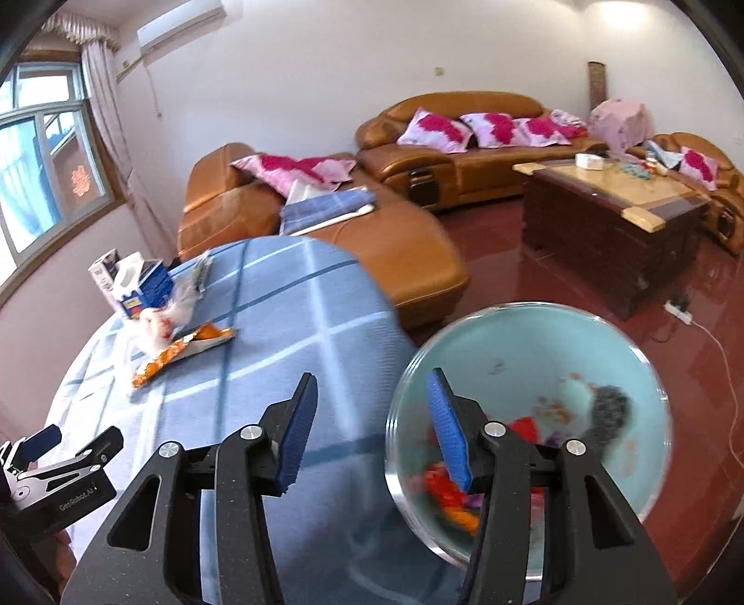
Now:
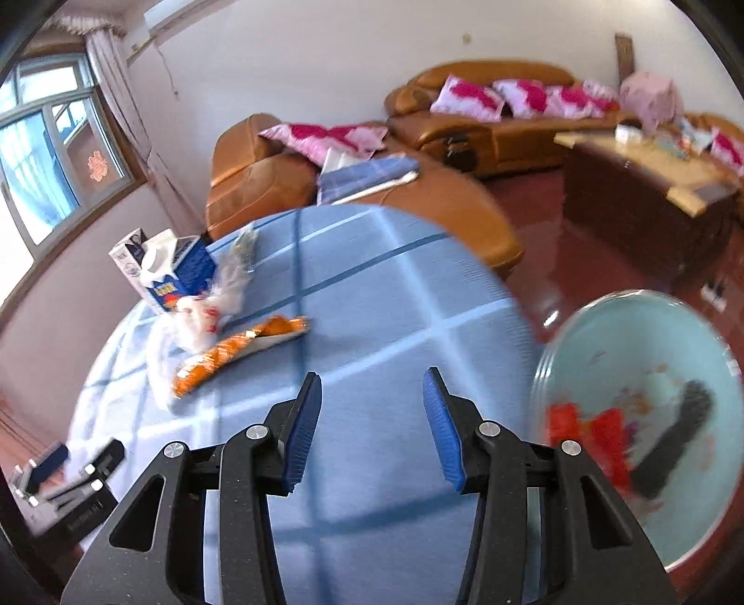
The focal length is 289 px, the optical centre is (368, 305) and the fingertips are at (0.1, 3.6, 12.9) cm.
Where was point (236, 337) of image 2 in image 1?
[180, 340]
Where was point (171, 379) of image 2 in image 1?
[131, 376]
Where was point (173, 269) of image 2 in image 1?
[139, 286]
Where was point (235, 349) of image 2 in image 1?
[178, 350]
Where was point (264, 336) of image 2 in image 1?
[198, 339]
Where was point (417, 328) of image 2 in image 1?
[309, 334]
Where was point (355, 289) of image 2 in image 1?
[274, 306]
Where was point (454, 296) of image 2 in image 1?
[341, 311]
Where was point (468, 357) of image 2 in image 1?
[339, 357]
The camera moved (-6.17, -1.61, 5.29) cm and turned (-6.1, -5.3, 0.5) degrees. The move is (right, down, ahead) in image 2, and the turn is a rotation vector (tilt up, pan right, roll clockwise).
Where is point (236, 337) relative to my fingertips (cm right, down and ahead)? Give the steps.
Same point in image 1: (180, 340)
Lens distortion: too large to triangulate
Depth by eye: about 21.8 cm
Right of the camera: about -10.8 cm
Down from the camera: about 2.6 cm
From the fingertips = (right, down, depth) - fingertips = (-10.8, 2.6, 21.8) - (0.1, 3.6, 12.9) = (-10.9, -1.0, 8.9) cm
Between the fingers? no
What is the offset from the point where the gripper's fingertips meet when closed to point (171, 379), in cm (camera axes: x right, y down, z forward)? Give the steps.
Same point in image 1: (131, 376)
Lens distortion: too large to triangulate
Depth by eye: about 22.0 cm
Right of the camera: about -18.7 cm
Down from the camera: about 7.0 cm
From the fingertips = (right, down, depth) - fingertips = (-18.7, 7.0, 22.0) - (0.1, 3.6, 12.9) = (-18.8, 3.4, 9.1) cm
Between the fingers? no
